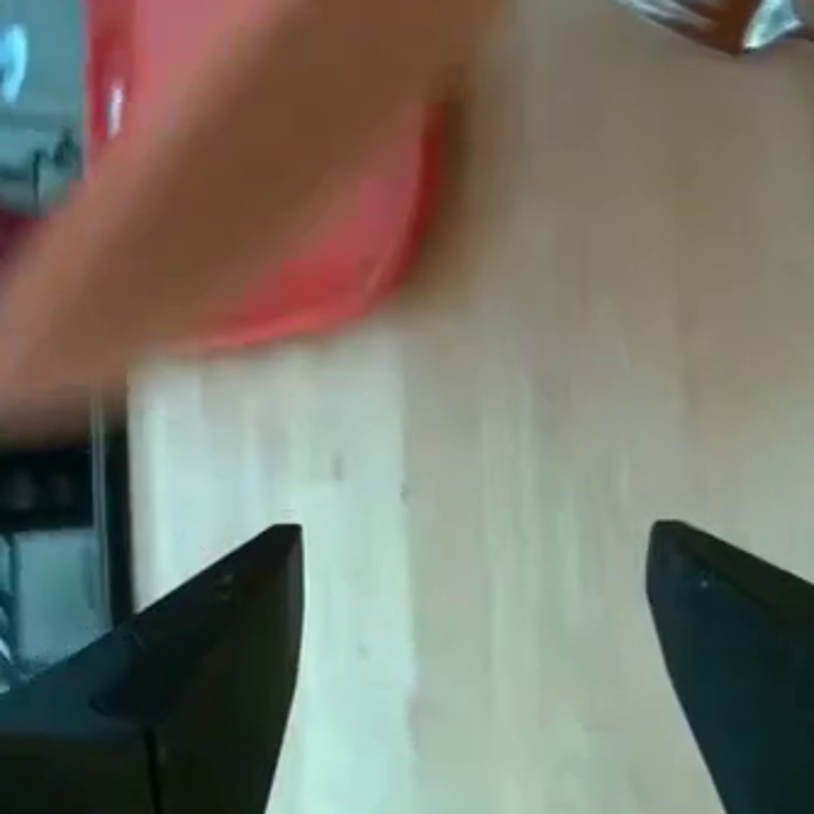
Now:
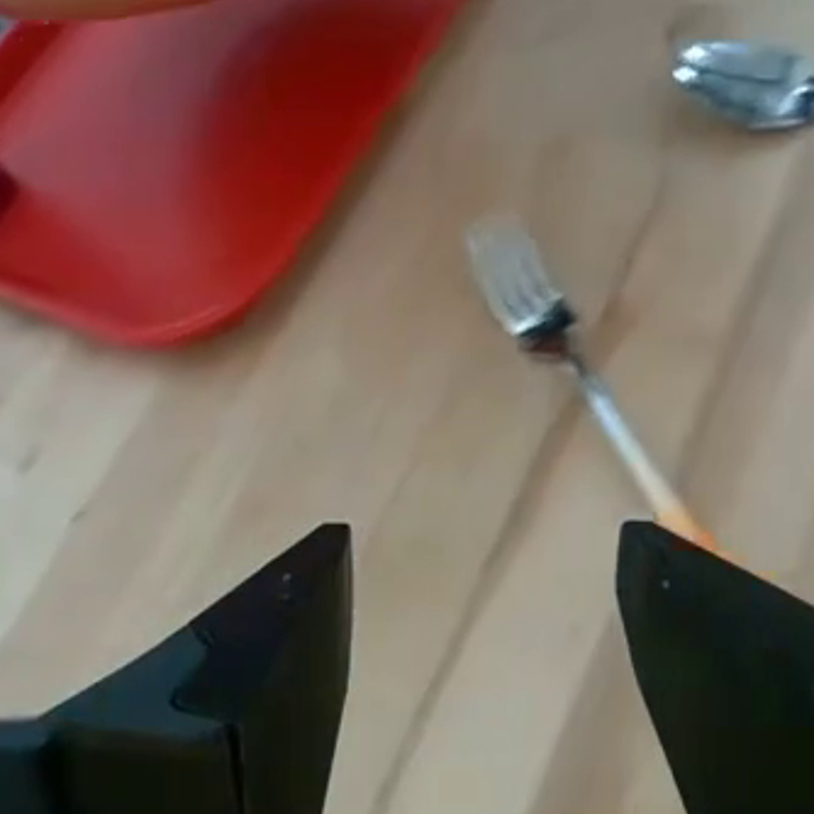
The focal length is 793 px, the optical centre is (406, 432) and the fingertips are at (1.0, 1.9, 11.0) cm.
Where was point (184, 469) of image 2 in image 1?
[466, 400]
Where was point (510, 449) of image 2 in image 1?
[785, 177]
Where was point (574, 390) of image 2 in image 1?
out of view
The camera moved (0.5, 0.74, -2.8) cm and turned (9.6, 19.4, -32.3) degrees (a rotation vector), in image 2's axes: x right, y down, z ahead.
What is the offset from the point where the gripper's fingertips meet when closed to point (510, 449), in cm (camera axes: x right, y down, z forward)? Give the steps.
Same point in image 1: (785, 177)
Lens distortion: small
Without the rotation = (785, 177) rotated by (-9.6, -19.4, 32.3) degrees = (530, 472)
Disparity in y = 472 - 449 = 23 px
Pixels from centre = 472 - 432 = 40 px
Depth = (focal length * move down - pixels from centre * move ahead) / disparity = (793 * 0.74 - 40 * (-2.8)) / 23 = (586.82 - (-112)) / 23 = 698.82 / 23 = 30.4 cm
Right of the camera = (x - centre x) * depth / focal length = (510 - 406) * 30.4 / 793 = 4.0 cm
Down from the camera = (y - centre y) * depth / focal length = (449 - 432) * 30.4 / 793 = 0.7 cm
Offset = (right, down, depth) - fingertips = (4.0, 0.7, 30.4) - (1.0, 1.9, 11.0) = (3.0, -1.2, 19.4) cm
Between the fingers? no
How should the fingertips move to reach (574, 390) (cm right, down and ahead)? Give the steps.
Same point in image 1: out of view, so can't triangulate
Depth by eye ~ 30.3 cm
Right of the camera = (x - centre x) * depth / focal length = (574 - 406) * 30.3 / 793 = 6.4 cm
Down from the camera = (y - centre y) * depth / focal length = (390 - 432) * 30.3 / 793 = -1.6 cm
Offset = (right, down, depth) - fingertips = (6.4, -1.6, 30.3) - (1.0, 1.9, 11.0) = (5.4, -3.5, 19.3) cm
Between the fingers? no
